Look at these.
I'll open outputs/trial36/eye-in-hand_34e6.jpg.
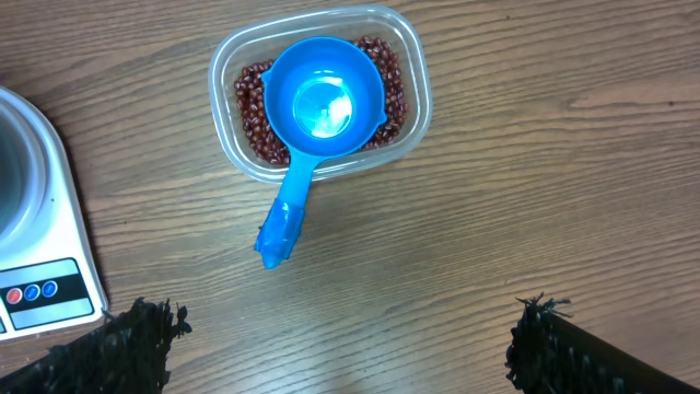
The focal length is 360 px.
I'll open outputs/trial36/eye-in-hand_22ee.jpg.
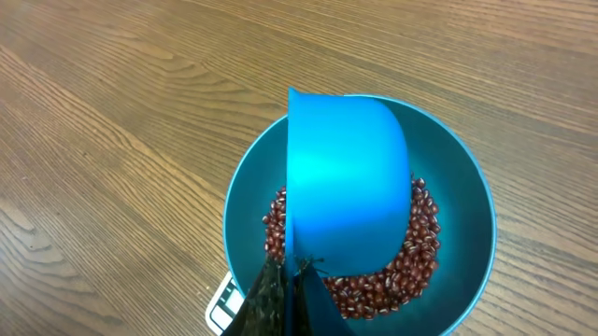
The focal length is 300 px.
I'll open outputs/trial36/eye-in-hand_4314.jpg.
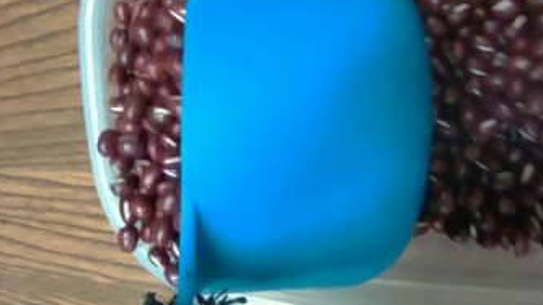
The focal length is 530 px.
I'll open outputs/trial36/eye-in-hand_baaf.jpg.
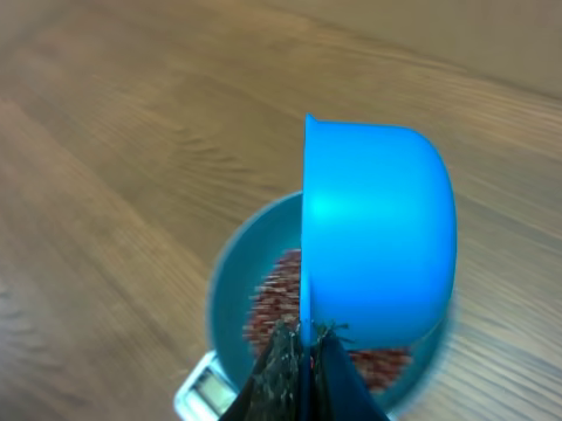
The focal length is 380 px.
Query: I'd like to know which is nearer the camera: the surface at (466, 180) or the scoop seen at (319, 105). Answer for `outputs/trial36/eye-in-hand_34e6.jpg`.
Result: scoop seen at (319, 105)
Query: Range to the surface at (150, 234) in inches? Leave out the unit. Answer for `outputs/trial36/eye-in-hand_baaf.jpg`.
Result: 17.7
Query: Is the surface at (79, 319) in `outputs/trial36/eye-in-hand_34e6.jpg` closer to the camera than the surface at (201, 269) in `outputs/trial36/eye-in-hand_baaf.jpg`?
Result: Yep
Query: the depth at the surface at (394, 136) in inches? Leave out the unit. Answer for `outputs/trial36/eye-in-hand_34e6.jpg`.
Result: 10.8
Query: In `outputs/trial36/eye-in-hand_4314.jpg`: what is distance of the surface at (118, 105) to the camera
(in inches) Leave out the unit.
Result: 5.6
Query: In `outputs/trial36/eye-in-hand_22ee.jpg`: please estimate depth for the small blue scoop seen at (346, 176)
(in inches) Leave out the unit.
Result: 4.1
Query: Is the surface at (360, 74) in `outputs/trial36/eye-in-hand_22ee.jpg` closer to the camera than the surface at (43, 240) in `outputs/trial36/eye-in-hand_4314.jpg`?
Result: Nope
